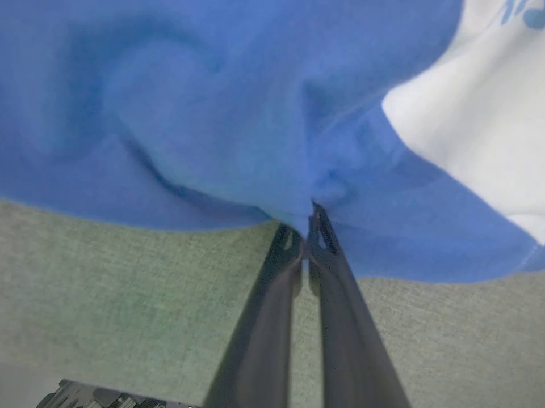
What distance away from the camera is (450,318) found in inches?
4.25

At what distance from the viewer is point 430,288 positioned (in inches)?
4.17

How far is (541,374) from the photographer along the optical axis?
0.390ft

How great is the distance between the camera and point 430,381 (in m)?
0.114

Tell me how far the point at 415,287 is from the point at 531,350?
0.240ft

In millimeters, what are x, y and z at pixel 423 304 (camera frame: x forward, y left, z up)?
(106, -60, -40)

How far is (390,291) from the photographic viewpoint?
106 millimetres

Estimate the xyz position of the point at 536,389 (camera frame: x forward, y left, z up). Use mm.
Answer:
(121, -128, -91)

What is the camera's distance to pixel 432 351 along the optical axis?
0.110m

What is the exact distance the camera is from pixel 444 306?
10.7 centimetres

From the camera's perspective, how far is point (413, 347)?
109 mm

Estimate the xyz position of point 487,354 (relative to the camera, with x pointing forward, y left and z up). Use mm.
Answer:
(113, -94, -67)

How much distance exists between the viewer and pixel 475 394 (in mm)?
117
